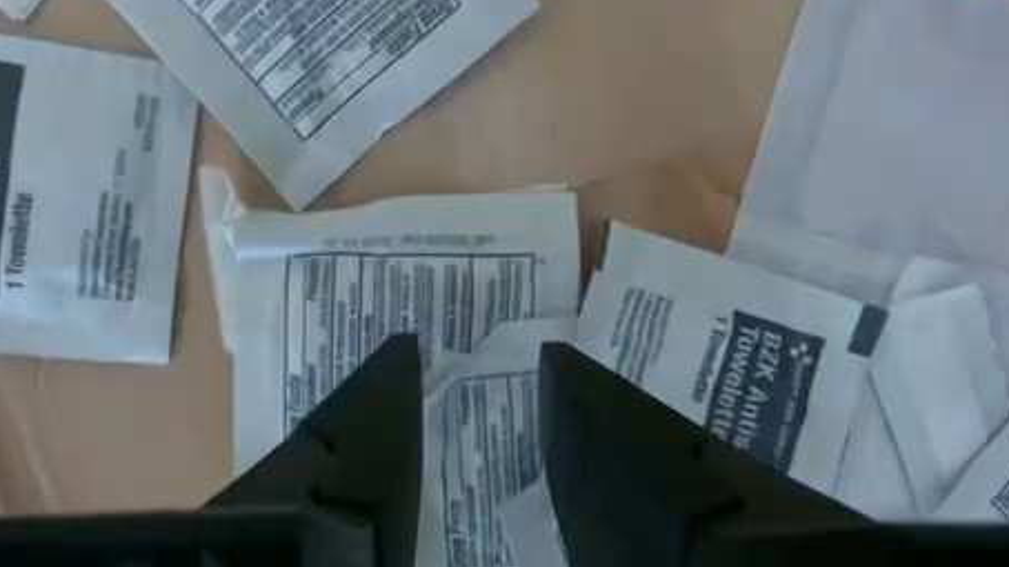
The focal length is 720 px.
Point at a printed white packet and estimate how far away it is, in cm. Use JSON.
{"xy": [441, 267], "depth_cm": 12.1}
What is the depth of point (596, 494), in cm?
8.1
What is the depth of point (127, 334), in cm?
11.7
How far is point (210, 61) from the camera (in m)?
0.114
